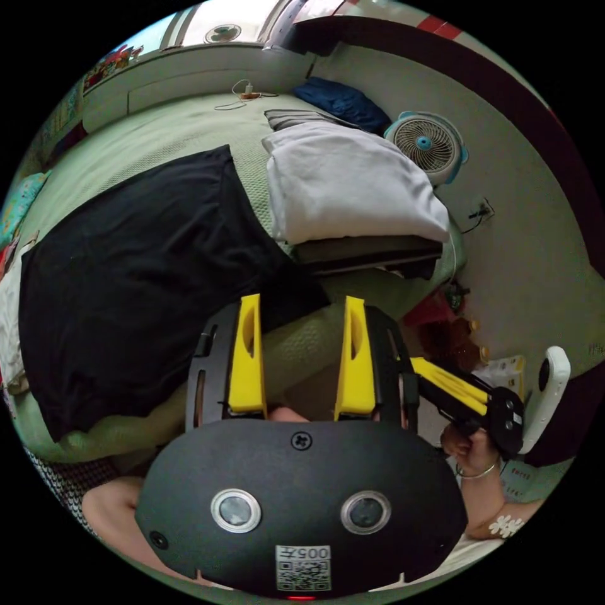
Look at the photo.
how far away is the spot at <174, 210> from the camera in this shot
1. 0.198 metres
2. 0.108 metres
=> 1. 0.198 metres
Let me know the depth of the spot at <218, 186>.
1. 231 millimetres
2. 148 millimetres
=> 1. 231 millimetres
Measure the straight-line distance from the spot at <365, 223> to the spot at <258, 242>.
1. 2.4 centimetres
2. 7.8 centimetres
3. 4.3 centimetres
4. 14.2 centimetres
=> 4. 14.2 centimetres
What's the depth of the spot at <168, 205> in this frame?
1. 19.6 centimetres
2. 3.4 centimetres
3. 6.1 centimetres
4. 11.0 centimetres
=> 1. 19.6 centimetres
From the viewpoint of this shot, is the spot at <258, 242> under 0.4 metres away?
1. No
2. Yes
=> 2. Yes
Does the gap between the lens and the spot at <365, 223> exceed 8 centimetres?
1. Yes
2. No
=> 1. Yes
